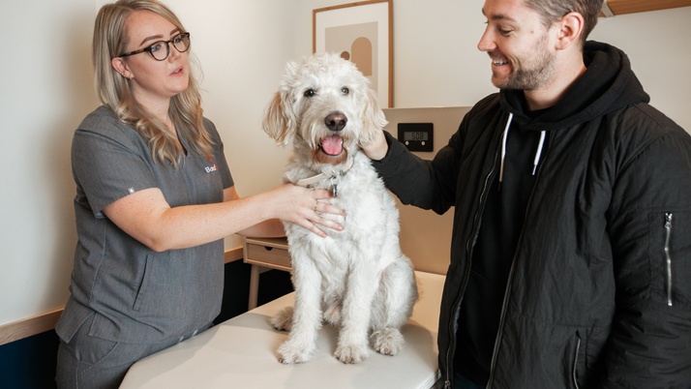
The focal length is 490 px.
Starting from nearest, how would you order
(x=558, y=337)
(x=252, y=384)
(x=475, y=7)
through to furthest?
(x=558, y=337) → (x=252, y=384) → (x=475, y=7)

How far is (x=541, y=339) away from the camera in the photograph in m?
1.07

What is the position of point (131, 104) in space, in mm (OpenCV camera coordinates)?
(-658, -278, 1508)

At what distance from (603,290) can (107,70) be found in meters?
1.48

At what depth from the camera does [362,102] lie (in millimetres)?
1585

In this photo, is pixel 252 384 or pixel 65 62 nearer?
pixel 252 384

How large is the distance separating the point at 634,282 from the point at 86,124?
1.44m

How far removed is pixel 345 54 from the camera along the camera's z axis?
10.6 ft

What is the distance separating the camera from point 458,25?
112 inches

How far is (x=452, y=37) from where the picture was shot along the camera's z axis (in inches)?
113

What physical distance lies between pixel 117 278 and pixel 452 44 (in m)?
2.24

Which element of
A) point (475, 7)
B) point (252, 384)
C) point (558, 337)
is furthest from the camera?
point (475, 7)

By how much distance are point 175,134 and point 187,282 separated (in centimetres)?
48

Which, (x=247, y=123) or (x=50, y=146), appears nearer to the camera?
(x=50, y=146)

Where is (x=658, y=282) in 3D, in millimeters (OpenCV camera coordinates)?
(627, 175, 983)

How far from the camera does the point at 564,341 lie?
42.1 inches

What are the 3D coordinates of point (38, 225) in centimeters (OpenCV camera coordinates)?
(-126, 13, 201)

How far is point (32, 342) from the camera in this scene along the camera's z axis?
79.6 inches

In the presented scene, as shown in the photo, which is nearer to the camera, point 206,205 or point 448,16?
point 206,205

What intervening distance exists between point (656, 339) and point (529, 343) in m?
0.24

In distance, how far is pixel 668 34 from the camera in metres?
2.29

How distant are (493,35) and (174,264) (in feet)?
3.61

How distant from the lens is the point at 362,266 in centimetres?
147
